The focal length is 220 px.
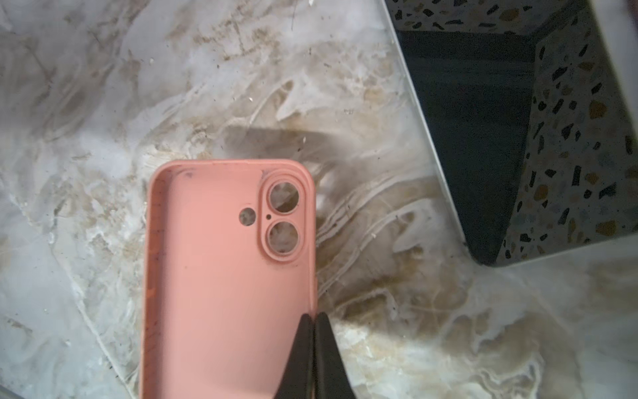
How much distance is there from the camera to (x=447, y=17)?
99mm

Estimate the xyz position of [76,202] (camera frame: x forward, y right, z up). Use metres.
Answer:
(0.165, -0.177, -0.004)

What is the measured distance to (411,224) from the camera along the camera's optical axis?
11.5 centimetres

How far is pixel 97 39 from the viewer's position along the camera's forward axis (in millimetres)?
154

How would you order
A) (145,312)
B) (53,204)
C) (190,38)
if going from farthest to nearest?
(53,204)
(190,38)
(145,312)

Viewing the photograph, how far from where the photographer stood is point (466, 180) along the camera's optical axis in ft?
0.333

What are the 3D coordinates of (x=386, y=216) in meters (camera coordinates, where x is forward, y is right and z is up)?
(0.118, 0.037, -0.009)

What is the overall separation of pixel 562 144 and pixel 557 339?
8.4 centimetres

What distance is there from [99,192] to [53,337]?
121mm

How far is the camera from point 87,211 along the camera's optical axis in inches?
6.42

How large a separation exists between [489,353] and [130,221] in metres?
0.226

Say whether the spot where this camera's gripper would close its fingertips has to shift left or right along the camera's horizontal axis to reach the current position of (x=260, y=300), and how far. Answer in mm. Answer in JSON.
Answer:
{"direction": "left", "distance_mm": 23}

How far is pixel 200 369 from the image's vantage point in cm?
9.9

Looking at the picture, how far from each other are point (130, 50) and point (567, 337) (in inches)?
11.31

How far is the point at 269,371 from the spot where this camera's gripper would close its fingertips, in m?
0.027

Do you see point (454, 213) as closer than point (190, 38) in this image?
Yes

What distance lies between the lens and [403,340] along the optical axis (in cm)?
11.8

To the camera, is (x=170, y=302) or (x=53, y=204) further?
(x=53, y=204)

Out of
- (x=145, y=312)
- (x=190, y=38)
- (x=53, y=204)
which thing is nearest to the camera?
(x=145, y=312)

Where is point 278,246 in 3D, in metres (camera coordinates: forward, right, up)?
(0.101, -0.016, -0.021)

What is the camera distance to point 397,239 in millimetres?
117

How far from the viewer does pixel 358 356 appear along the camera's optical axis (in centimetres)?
12.4

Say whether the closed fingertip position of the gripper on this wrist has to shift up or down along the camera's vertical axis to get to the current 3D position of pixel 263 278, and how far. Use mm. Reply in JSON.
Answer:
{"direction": "up", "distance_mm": 17}

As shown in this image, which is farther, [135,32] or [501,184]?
[135,32]

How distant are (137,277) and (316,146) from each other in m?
0.151

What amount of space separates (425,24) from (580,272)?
0.414 ft

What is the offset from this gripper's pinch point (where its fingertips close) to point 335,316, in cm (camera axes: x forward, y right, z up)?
(3.2, 1.2, -1.2)
